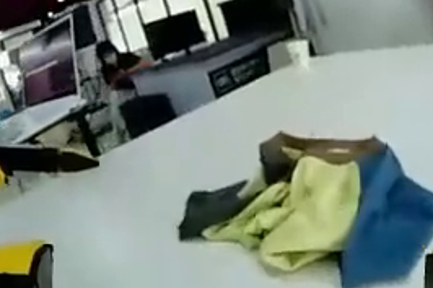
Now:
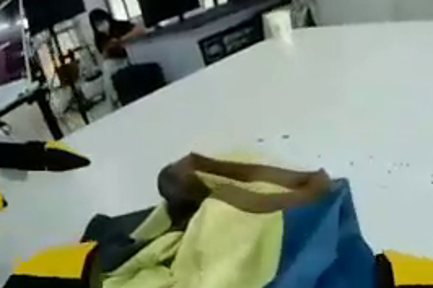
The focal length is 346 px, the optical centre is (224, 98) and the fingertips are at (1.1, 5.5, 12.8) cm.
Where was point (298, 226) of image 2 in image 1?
[367, 168]
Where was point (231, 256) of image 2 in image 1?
[334, 184]
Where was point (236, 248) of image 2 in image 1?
[335, 179]
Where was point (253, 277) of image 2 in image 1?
[348, 195]
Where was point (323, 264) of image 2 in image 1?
[387, 186]
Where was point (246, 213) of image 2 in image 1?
[331, 164]
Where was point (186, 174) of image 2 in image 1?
[278, 148]
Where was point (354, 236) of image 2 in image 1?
[400, 175]
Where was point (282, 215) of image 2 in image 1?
[355, 163]
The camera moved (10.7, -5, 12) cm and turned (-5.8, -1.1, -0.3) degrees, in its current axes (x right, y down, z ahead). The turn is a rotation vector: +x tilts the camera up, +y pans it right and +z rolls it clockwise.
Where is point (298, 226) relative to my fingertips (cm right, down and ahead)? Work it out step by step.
In image 1: (367, 168)
Lens distortion: large, but it has little effect on this depth
Without the rotation = (367, 168) rotated by (5.8, 1.1, 0.3) degrees = (372, 133)
Shift in y = 133 − 226 = -93 px
Pixels from centre = 133 − 98 = 35 px
Depth = (focal length × move down − pixels from centre × move ahead) / shift = (346 × (-5) − 35 × 12) / (-93) = (-1730 − 420) / (-93) = -2150 / (-93) = 23.1 cm
Right of the camera ≈ 5.2 cm
Down from the camera ≈ 9.2 cm
Offset = (right, down, depth) − fingertips = (5.2, 9.2, 23.1) − (1.1, 5.5, 12.8) = (4.1, 3.7, 10.3) cm
Between the fingers? no
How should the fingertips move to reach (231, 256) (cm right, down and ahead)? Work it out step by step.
In image 1: (334, 184)
Lens distortion: large, but it has little effect on this depth
Without the rotation = (334, 184) rotated by (5.8, 1.1, 0.3) degrees = (339, 149)
Shift in x = 339 − 231 = 108 px
Pixels from centre = 339 − 224 = 115 px
Depth = (focal length × move right − pixels from centre × move ahead) / shift = (346 × 10.7 − 115 × 12) / 108 = (3702.2 − 1380) / 108 = 2322.2 / 108 = 21.5 cm
Right of the camera ≈ 0.5 cm
Down from the camera ≈ 10.6 cm
Offset = (right, down, depth) − fingertips = (0.5, 10.6, 21.5) − (1.1, 5.5, 12.8) = (-0.6, 5.1, 8.7) cm
Between the fingers? no
